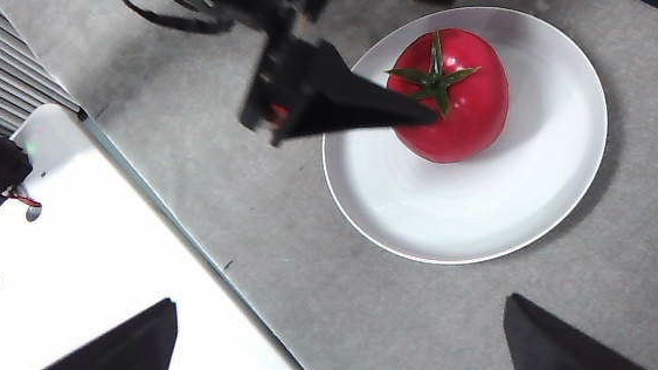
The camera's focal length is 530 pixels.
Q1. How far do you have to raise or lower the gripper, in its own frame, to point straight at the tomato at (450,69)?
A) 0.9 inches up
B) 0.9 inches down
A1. A)

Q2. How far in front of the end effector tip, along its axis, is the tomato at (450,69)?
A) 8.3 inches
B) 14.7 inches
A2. A)

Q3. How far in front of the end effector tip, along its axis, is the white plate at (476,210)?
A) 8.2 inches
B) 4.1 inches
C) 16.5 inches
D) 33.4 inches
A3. A)

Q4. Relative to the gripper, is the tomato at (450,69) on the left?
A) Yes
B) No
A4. B)

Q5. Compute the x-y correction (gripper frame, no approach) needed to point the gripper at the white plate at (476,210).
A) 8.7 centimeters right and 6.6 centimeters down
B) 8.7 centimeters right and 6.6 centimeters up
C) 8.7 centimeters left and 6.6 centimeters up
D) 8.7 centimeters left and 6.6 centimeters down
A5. A)

